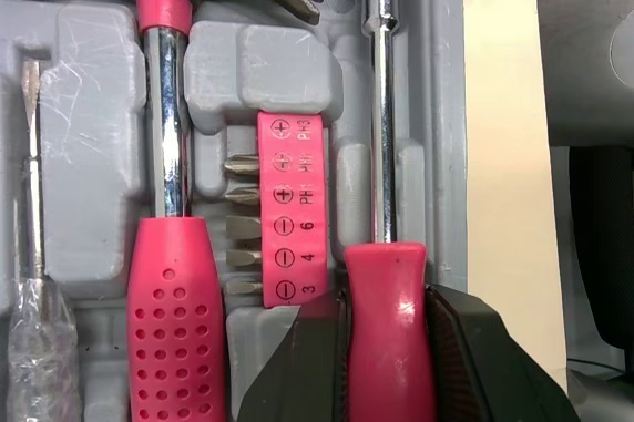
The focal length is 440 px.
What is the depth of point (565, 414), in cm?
6.1
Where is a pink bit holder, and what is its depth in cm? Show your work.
Pixel: (292, 207)
Edges: (292, 114), (294, 304)
Size in the image = sqrt((294 - 292)^2 + (304 - 114)^2) = 190 px
Real size: about 4.9 cm
Distance from the camera = focal length * real size / size in the image = 440 * 4.9 / 190 = 11.3 cm
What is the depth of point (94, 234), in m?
0.104
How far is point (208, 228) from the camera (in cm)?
11.3
